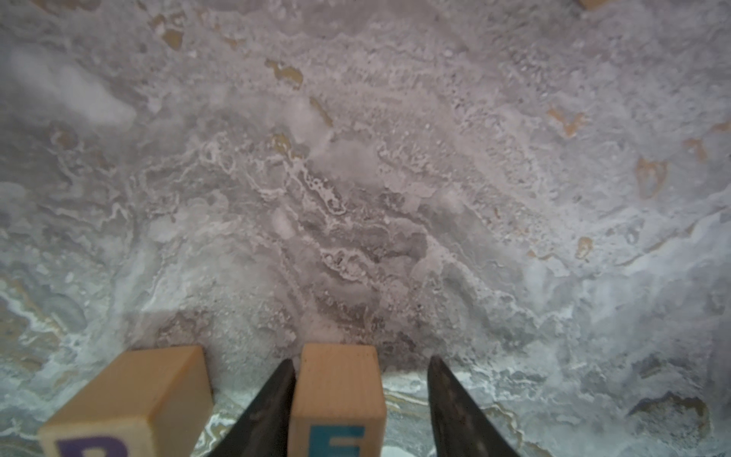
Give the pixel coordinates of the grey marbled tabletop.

(356, 178)

